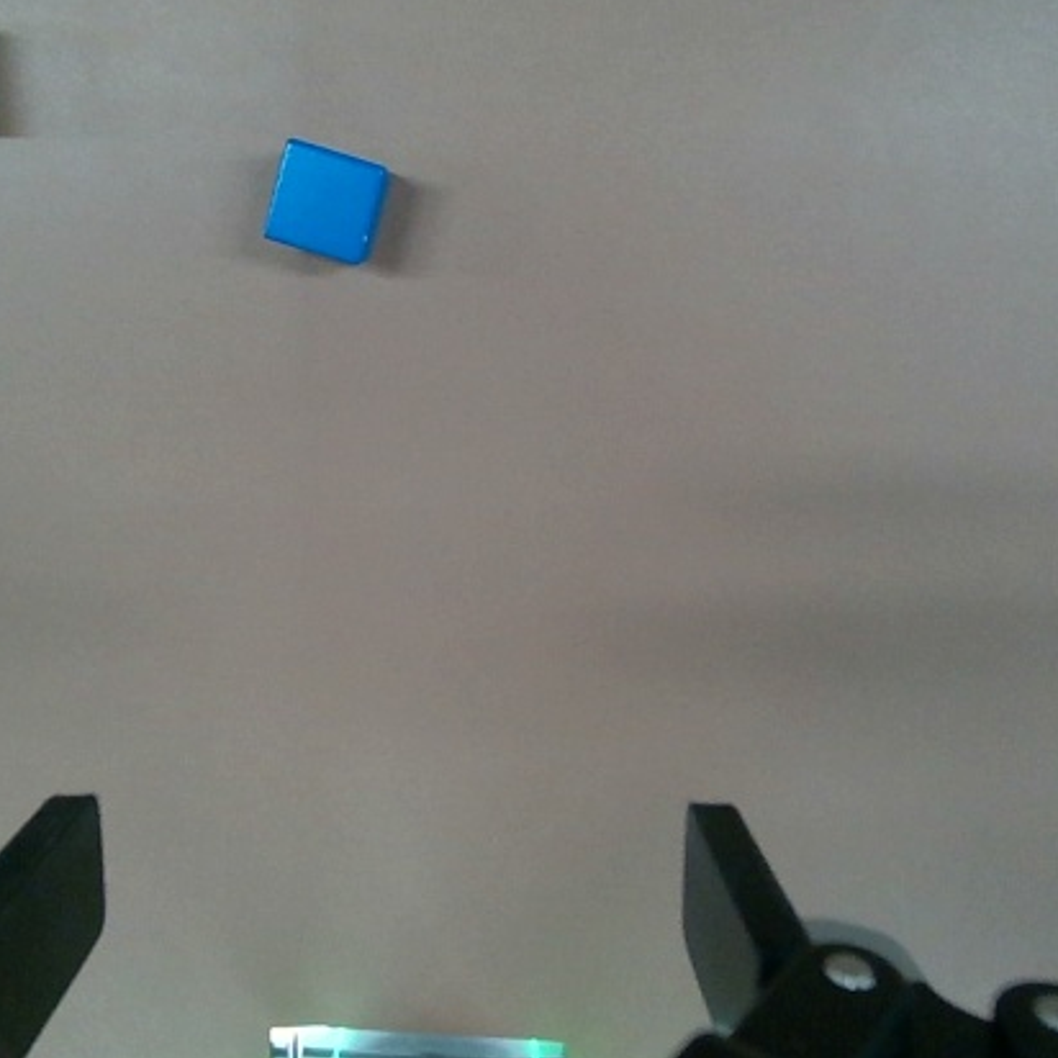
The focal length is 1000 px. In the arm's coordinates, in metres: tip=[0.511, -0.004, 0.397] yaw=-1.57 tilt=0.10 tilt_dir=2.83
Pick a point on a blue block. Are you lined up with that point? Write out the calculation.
Blue block: pixel (327, 191)
Where the gripper would land: (463, 424)
Error right in the picture ≈ -0.063 m
Error up in the picture ≈ 0.123 m
Picture right, in the arm's axes = (cos(yaw), sin(yaw)) = (cos(-1.57), sin(-1.57)) = (0.001, -1.000)
Picture up, in the arm's axes = (-sin(yaw), cos(yaw)) = (1.000, 0.001)
Move = error right × picture right + error up × picture up = -0.063 × (0.001, -1.000) + 0.123 × (1.000, 0.001) = (0.123, 0.063) m
Target = tip + move = (0.511, -0.004) + (0.123, 0.063) = (0.634, 0.059) m
Length of the move = √(0.123² + 0.063²) = 0.138 m
Lined up (within 0.02 m)? 0.138 ≥ 0.02, so no
